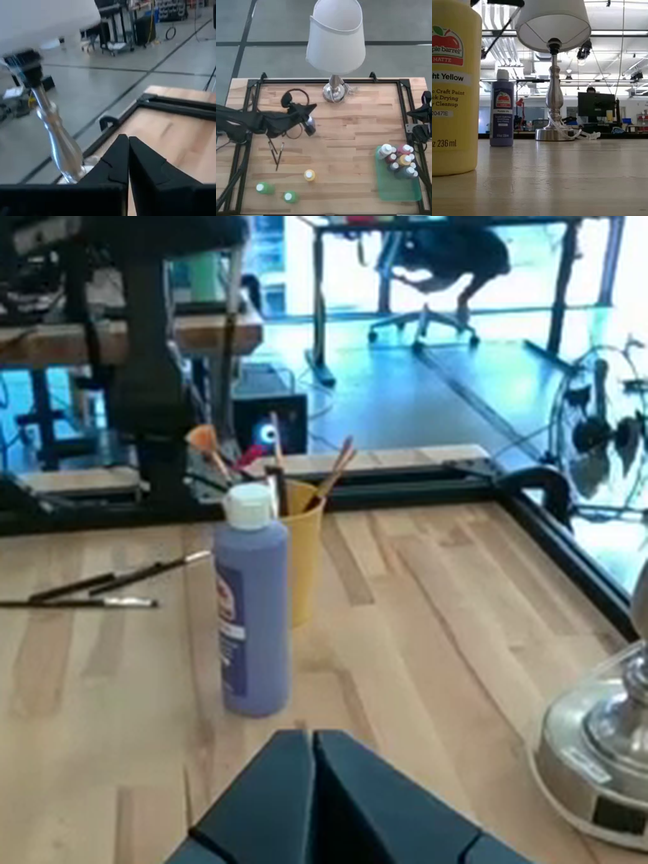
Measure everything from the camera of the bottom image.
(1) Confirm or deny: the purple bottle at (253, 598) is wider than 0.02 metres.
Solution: Yes
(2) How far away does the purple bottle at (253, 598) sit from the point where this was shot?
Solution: 54.6 centimetres
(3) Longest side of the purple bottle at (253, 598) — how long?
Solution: 17.0 centimetres
